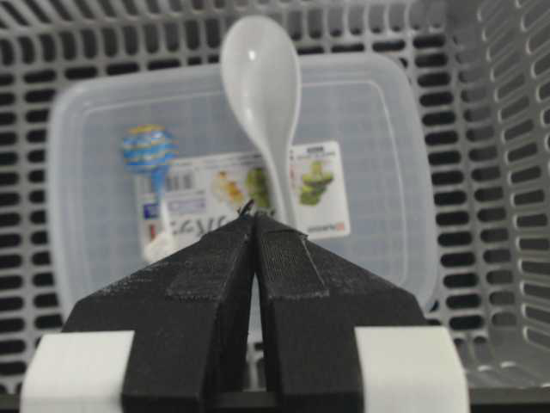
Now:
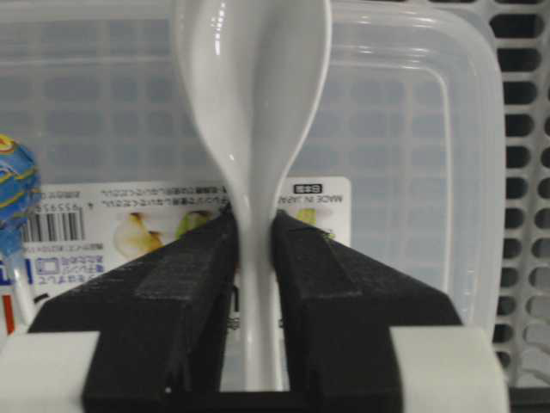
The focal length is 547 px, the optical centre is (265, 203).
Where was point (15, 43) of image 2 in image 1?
[165, 102]
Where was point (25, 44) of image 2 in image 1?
[170, 102]
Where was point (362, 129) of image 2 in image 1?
[344, 129]
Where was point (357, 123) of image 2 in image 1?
[340, 126]
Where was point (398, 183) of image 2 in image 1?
[368, 156]
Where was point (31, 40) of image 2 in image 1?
[173, 100]
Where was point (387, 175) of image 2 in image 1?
[361, 152]
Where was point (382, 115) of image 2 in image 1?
[353, 121]
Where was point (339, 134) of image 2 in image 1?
[332, 133]
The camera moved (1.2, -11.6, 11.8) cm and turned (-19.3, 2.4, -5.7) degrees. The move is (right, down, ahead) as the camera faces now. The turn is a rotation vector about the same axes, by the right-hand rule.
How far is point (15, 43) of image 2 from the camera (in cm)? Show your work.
In image 1: (165, 102)
Lens distortion: small
With the camera's turn undone = (165, 102) rotated by (19.3, -2.4, 5.7) degrees = (148, -124)
Parallax in y = -124 - 43 = -167 px
Pixels from centre = -124 - 203 = -327 px
Depth = (focal length * move down - pixels from centre * move ahead) / parallax = (547 * (-11.6) - (-327) * 11.8) / (-167) = (-6345.2 - (-3858.6)) / (-167) = -2486.6 / (-167) = 14.9 cm
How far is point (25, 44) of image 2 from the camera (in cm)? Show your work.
In image 1: (170, 102)
Lens distortion: small
With the camera's turn undone = (170, 102) rotated by (19.3, -2.4, 5.7) degrees = (154, -124)
Parallax in y = -124 - 44 = -168 px
Pixels from centre = -124 - 203 = -327 px
Depth = (focal length * move down - pixels from centre * move ahead) / parallax = (547 * (-11.6) - (-327) * 11.8) / (-168) = (-6345.2 - (-3858.6)) / (-168) = -2486.6 / (-168) = 14.8 cm
